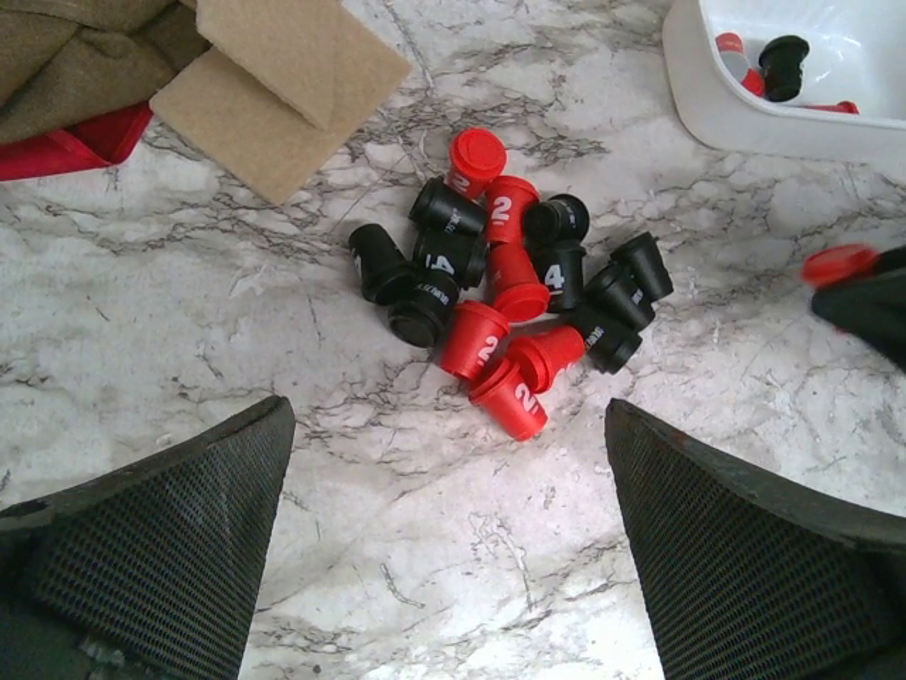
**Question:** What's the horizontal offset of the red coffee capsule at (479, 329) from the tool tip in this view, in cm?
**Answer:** Maybe 2.2 centimeters right.

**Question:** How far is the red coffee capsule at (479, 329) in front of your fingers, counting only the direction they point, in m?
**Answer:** 0.128 meters ahead.

